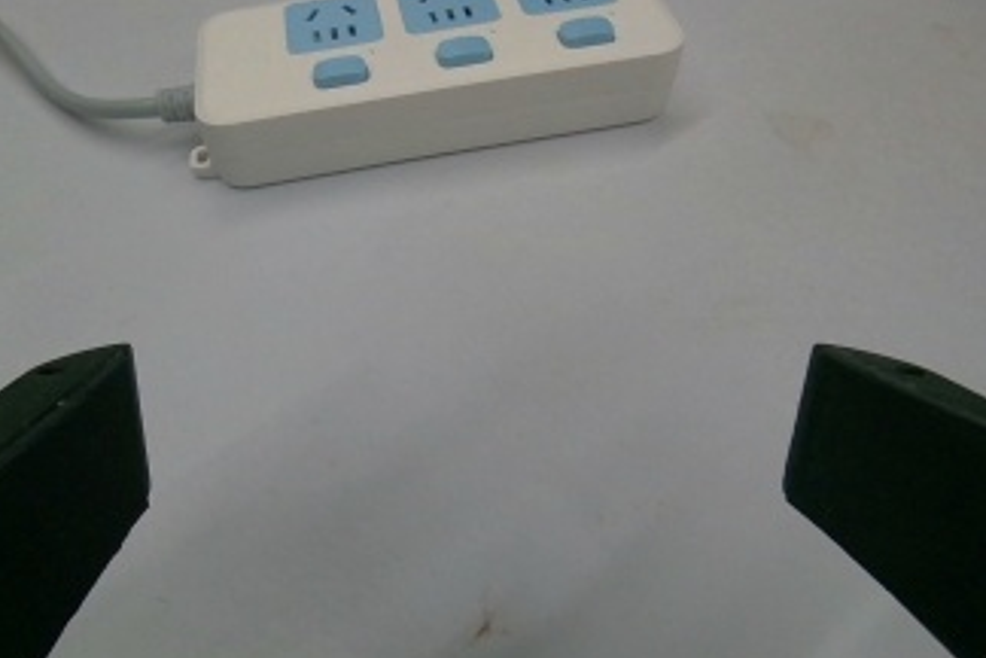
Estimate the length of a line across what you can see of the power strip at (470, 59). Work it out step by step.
Real size ≈ 16.6 cm
Endpoints: (195, 106), (678, 25)
Size in the image = sqrt((678 - 195)^2 + (106 - 25)^2) = 490 px
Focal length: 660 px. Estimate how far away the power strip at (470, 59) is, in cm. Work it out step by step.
Depth = focal length * real size / size in the image = 660 * 16.6 / 490 = 22.4 cm
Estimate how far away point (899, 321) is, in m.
0.183
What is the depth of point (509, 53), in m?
0.222
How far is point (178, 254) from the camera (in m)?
0.223
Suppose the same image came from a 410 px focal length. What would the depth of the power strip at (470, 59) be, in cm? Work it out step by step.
Depth = focal length * real size / size in the image = 410 * 16.6 / 490 = 13.9 cm
